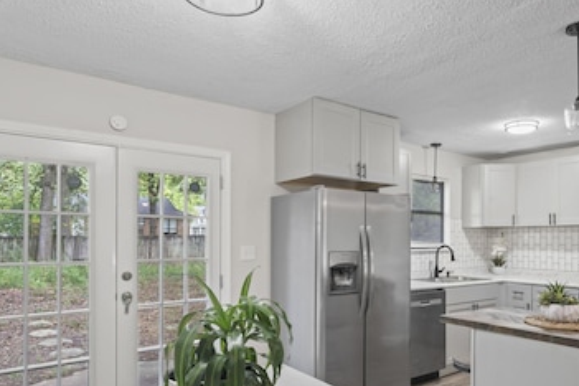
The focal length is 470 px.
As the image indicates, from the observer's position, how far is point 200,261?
3668 millimetres

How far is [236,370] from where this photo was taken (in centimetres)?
125

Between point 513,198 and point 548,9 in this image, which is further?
point 513,198

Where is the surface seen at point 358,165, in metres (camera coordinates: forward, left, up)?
(3.77, -0.58, 0.22)

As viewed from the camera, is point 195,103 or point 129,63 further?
point 195,103

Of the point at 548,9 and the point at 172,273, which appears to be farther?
the point at 172,273

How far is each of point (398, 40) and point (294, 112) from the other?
1.43 m

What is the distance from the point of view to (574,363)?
69.8 inches

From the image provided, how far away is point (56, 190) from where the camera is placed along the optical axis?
3251mm

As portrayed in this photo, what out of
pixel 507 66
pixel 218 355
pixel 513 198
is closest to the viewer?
pixel 218 355

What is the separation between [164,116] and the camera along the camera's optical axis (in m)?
3.63

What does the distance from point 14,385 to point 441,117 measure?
3518 millimetres

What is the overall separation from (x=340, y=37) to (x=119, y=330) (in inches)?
93.4

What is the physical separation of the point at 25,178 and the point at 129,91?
854 mm

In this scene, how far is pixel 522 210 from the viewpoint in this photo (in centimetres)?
482

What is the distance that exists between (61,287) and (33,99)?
3.81ft

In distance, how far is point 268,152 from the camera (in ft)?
13.2

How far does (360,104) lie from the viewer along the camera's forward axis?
146 inches

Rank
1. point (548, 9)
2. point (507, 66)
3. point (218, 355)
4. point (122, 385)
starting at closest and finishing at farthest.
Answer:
point (218, 355), point (548, 9), point (507, 66), point (122, 385)

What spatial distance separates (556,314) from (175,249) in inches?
102

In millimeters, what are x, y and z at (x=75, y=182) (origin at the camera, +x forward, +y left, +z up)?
(3307, 1316, 52)

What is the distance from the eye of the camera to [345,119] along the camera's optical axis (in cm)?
372

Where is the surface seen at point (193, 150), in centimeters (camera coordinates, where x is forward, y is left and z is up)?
(370, 67, 30)
